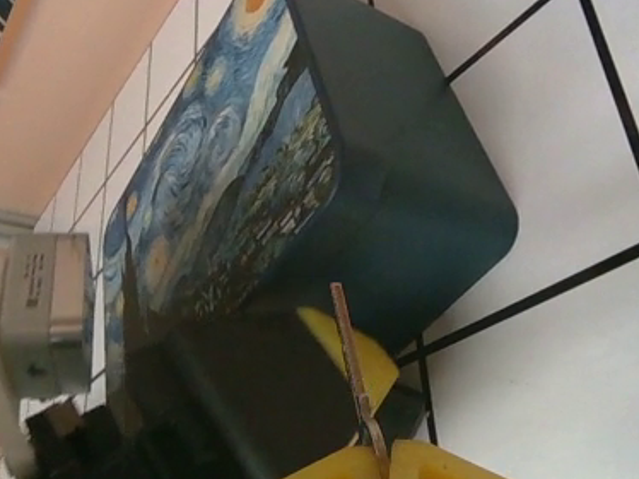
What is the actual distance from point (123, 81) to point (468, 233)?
59.7 centimetres

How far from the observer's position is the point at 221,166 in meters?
0.24

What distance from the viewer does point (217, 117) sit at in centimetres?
25.4

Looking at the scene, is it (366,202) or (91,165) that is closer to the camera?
(366,202)

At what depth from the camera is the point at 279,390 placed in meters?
0.17

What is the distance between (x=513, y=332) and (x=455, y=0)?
141mm

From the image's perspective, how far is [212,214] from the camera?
9.38 inches

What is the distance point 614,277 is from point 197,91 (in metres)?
0.18

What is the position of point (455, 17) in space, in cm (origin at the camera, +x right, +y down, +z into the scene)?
(5.5, -8.9, 26.8)

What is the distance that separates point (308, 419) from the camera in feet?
0.53

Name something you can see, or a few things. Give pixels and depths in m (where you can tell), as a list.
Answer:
- key [356,365]
- box [284,142]: 0.205 m

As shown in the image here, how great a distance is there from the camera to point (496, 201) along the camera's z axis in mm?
215

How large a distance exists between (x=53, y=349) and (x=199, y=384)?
2.36 inches

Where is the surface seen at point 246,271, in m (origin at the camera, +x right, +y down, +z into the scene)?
(-0.022, 0.010, 0.206)

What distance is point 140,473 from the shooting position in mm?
155

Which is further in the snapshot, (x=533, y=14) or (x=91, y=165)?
(x=91, y=165)

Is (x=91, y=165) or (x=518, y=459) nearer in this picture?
(x=518, y=459)

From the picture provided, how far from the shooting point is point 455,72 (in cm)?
26.1
